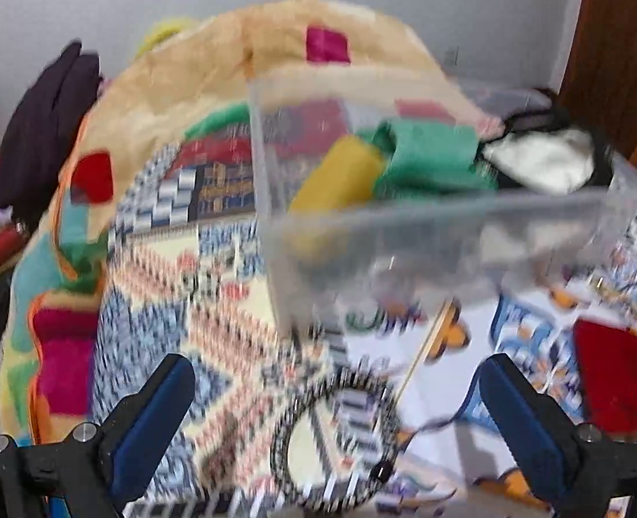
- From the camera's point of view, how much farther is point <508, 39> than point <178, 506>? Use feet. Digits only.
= 4.4
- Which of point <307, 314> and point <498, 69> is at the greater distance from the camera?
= point <498, 69>
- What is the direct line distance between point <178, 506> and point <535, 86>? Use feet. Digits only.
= 8.1
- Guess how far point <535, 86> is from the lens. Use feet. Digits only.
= 5.7
